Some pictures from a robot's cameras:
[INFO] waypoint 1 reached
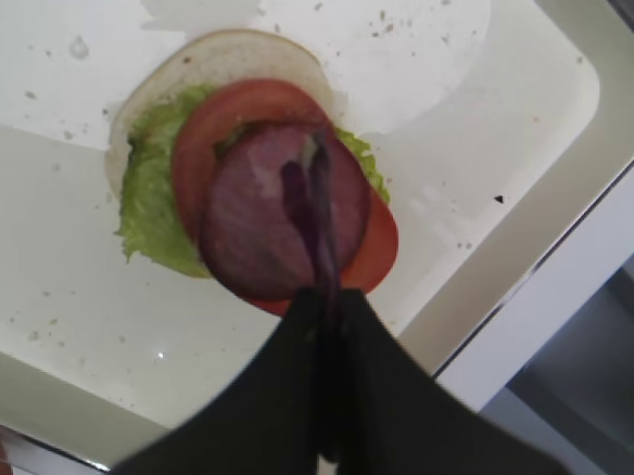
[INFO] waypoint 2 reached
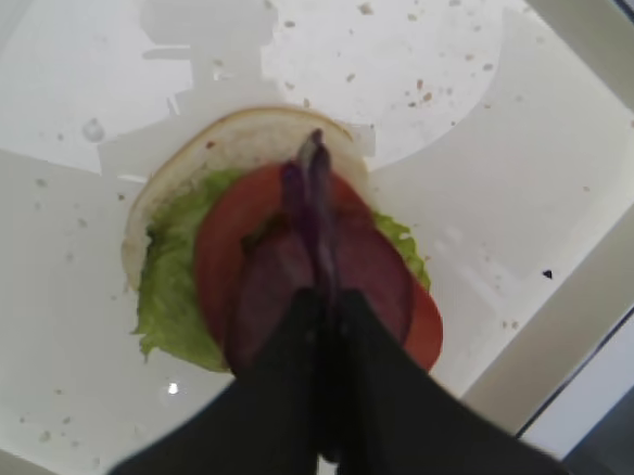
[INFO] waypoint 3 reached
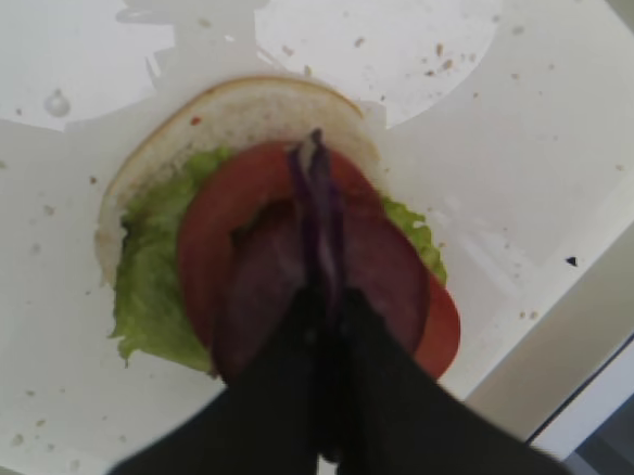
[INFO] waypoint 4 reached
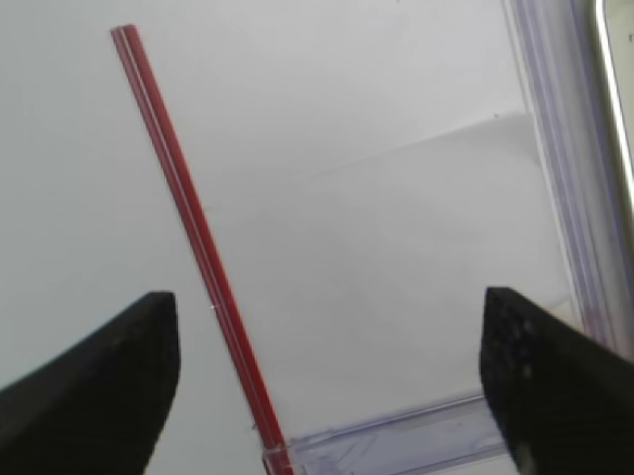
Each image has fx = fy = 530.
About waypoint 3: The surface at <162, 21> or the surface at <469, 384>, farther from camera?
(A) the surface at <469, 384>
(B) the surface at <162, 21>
A
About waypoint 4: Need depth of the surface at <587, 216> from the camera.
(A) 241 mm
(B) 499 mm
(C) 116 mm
A
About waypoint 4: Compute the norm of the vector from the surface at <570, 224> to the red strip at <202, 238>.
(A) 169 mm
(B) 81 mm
A
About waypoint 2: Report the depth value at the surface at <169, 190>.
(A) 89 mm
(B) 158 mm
B
